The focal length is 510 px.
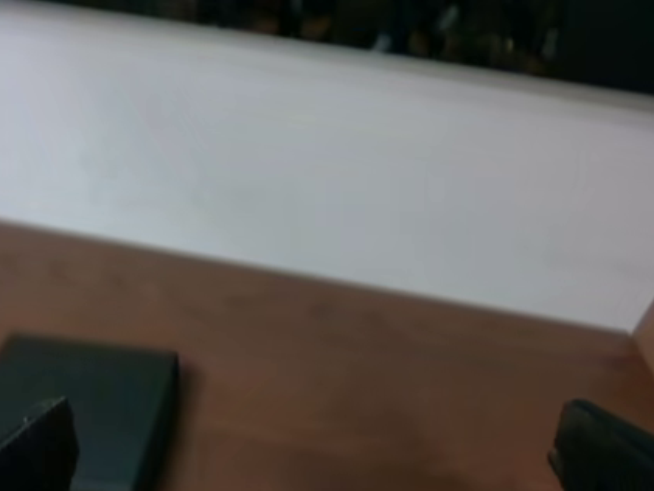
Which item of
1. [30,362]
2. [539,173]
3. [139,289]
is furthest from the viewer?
[139,289]

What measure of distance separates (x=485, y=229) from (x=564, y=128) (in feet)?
0.62

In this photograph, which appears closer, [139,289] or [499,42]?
[139,289]

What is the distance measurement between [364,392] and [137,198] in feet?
1.63

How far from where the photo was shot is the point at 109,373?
0.56m

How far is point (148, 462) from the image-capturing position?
506 millimetres

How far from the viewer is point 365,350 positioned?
77.0 cm

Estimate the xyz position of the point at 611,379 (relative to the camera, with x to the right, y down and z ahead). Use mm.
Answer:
(441, 209, 787)

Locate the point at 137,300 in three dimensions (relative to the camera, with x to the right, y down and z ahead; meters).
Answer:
(-0.303, 0.088, 0.795)

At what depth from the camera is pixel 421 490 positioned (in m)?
0.58

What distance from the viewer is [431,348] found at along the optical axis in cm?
79.3

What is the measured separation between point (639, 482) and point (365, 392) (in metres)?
0.65

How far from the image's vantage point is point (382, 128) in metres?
0.75

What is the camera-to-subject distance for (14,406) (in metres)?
0.51

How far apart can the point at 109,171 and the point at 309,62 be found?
38.5 centimetres

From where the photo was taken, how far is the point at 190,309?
2.608 ft

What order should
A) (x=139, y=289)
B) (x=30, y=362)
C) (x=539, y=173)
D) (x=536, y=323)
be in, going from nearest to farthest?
(x=30, y=362) → (x=539, y=173) → (x=139, y=289) → (x=536, y=323)

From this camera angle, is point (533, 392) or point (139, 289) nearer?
point (533, 392)

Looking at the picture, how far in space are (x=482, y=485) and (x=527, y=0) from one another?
0.88 meters

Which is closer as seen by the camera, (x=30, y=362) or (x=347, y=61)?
(x=30, y=362)

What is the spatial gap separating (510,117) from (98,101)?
2.024 ft

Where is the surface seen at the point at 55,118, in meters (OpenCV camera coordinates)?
(-0.436, -0.203, 0.795)

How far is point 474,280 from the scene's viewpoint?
0.87 metres
